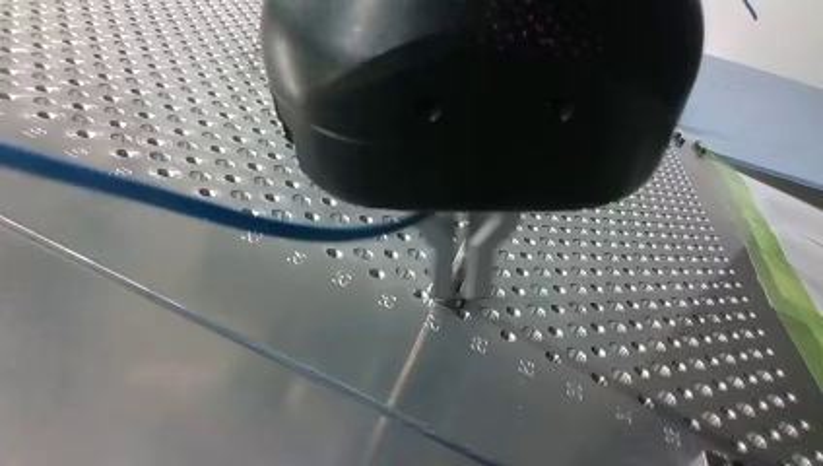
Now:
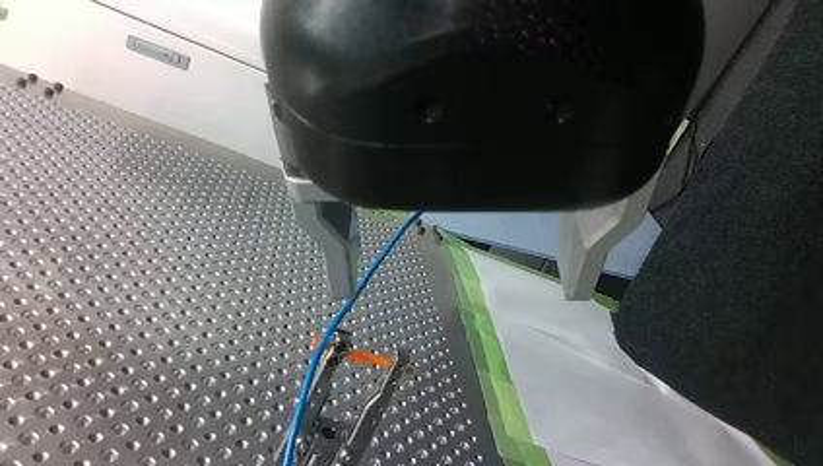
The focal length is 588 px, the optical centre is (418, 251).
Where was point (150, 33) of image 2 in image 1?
out of view
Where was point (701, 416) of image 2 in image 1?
out of view
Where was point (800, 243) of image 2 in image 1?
out of view
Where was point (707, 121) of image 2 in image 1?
out of view
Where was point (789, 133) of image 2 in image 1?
out of view
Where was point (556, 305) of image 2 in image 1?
out of view
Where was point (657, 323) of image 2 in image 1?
out of view
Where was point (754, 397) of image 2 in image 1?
out of view
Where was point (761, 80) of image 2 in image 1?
out of view
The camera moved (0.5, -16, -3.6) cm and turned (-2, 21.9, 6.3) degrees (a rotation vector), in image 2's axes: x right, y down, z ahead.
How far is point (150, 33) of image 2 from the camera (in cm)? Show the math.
Same point in image 1: out of view, so can't triangulate
Depth by eye ≈ 112.0 cm
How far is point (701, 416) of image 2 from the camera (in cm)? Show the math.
Same point in image 1: out of view, so can't triangulate
Depth by eye ≈ 76.2 cm
